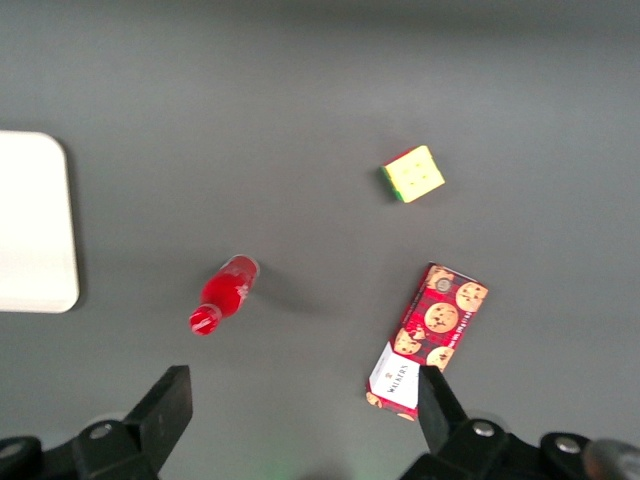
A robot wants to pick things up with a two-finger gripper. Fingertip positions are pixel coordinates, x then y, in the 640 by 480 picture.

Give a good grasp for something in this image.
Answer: [[384, 187], [434, 159]]

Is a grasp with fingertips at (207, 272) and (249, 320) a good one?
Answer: No

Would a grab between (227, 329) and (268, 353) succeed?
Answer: No

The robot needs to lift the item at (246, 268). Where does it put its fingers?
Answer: [[194, 295], [232, 320]]

